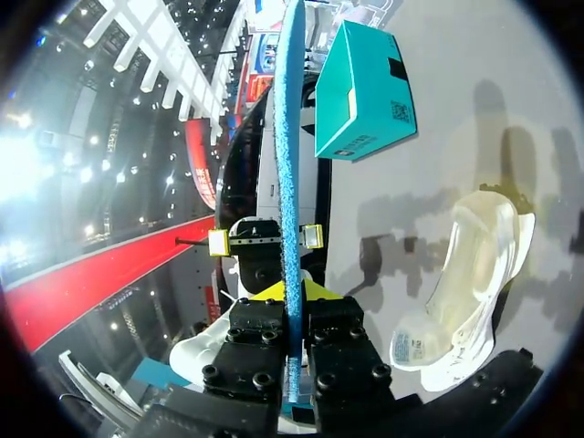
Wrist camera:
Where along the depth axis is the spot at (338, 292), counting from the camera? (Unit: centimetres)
Approximately 75.5 centimetres
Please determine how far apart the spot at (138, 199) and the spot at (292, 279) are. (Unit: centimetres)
Approximately 581.2 centimetres
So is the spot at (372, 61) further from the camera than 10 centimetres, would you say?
Yes
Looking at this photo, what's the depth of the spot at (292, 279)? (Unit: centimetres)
Approximately 7.4 centimetres
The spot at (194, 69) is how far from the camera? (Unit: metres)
Approximately 4.784 metres
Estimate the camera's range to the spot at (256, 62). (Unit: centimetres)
Approximately 537.2 centimetres
